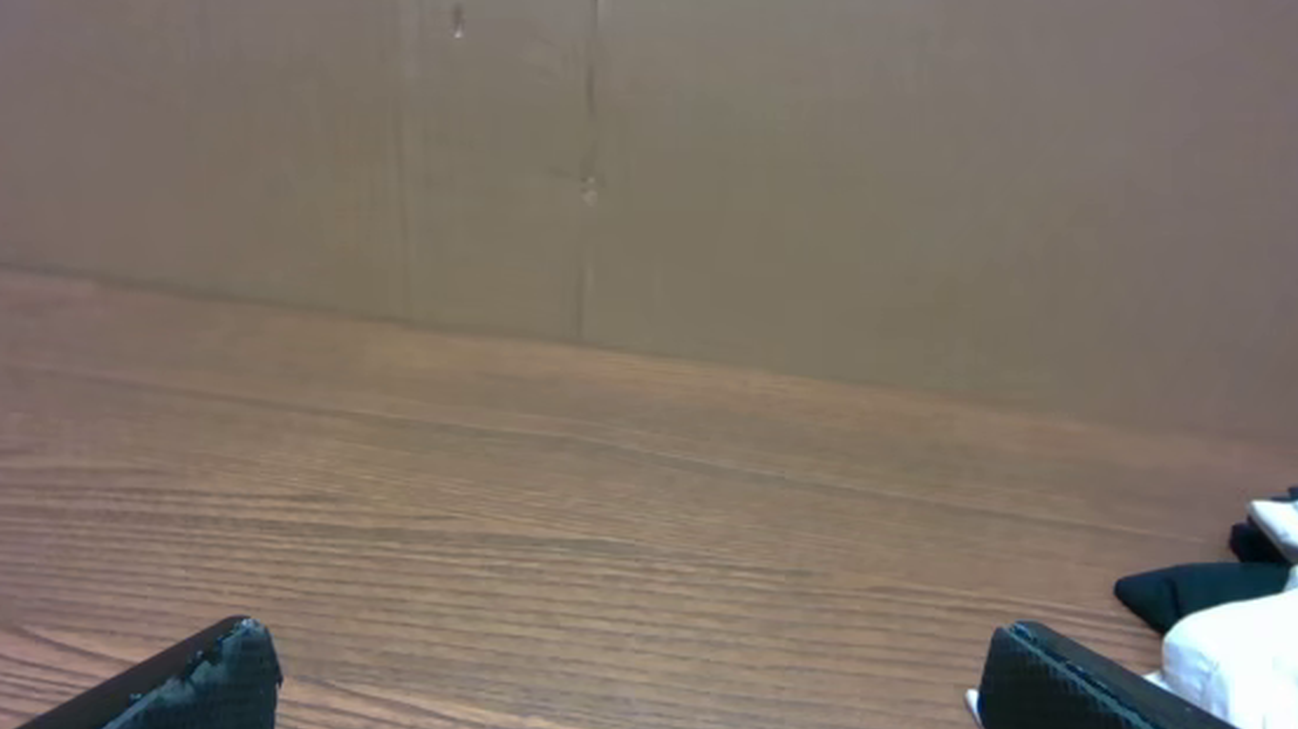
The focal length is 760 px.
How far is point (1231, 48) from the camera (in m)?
0.491
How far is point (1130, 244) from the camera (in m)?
0.547
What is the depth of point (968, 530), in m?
0.447
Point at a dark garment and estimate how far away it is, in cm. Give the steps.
Pixel: (1163, 594)
Edges: (1129, 608), (1288, 569)
Size in pixels = √((1288 - 1129)² + (608 - 569)²) = 164 px
True size ≈ 8.6 cm
Depth = focal length × true size / size in pixels = 760 × 8.6 / 164 = 39.9 cm
